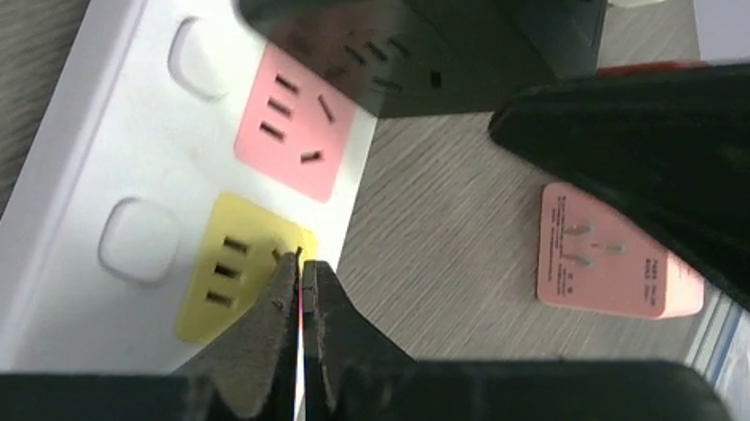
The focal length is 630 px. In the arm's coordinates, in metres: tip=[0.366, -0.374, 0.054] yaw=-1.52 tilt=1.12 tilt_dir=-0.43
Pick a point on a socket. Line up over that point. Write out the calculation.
Socket: at (296, 120)
Where the gripper would land: (214, 262)
Error right in the image ≈ 0.002 m
Error up in the image ≈ 0.037 m
Image right, in the arm's axes = (cos(yaw), sin(yaw)) = (cos(-1.52), sin(-1.52)) = (0.051, -0.999)
Image up, in the arm's axes = (-sin(yaw), cos(yaw)) = (0.999, 0.051)
Move = error right × image right + error up × image up = 0.002 × (0.051, -0.999) + 0.037 × (0.999, 0.051) = (0.037, 0.000) m
New position = tip + move = (0.366, -0.374) + (0.037, 0.000) = (0.403, -0.374) m
Distance to move = √(0.037² + 0.000²) = 0.037 m
Already lined up (within 0.02 m)? 0.037 ≥ 0.02, so no
